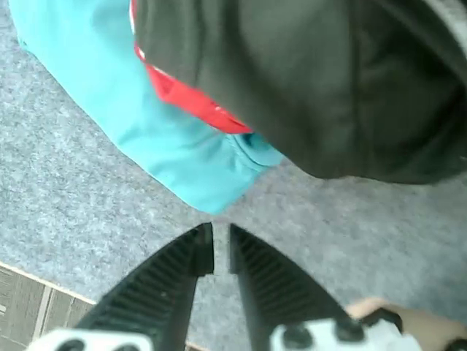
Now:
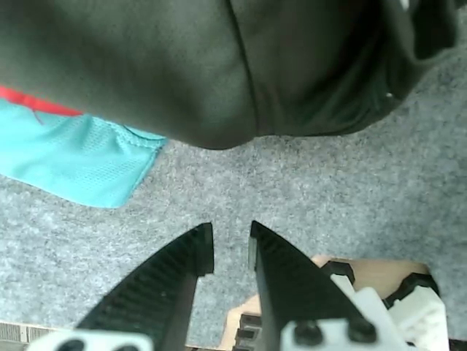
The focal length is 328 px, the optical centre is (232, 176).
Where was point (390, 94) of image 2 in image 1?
[464, 158]
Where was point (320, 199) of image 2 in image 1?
[384, 244]
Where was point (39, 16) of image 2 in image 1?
[248, 67]
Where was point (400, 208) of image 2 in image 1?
[455, 268]
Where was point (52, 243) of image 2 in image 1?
[147, 235]
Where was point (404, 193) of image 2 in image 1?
[460, 255]
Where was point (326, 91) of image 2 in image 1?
[414, 148]
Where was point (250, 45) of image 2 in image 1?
[365, 106]
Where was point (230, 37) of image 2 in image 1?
[352, 99]
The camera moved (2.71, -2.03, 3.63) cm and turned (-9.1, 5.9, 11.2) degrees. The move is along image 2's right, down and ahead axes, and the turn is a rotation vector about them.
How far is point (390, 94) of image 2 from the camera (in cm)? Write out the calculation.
In image 1: (464, 158)
Lens distortion: small
With the camera's turn undone = (464, 158) rotated by (9.1, -5.9, -11.2) degrees = (411, 67)
Shift in y = 67 - 94 = -27 px
Pixels from centre = 67 - 176 = -109 px
Depth = (focal length * move down - pixels from centre * move ahead) / shift = (328 * (-2.03) - (-109) * 3.63) / (-27) = (-665.84 - (-395.67)) / (-27) = -270.17 / (-27) = 10.0 cm
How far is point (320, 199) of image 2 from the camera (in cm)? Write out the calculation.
In image 1: (384, 244)
Lens distortion: small
With the camera's turn undone = (384, 244) rotated by (9.1, -5.9, -11.2) degrees = (348, 164)
Shift in y = 164 - 199 = -35 px
Pixels from centre = 164 - 176 = -12 px
Depth = (focal length * move down - pixels from centre * move ahead) / shift = (328 * (-2.03) - (-12) * 3.63) / (-35) = (-665.84 - (-43.56)) / (-35) = -622.28 / (-35) = 17.8 cm
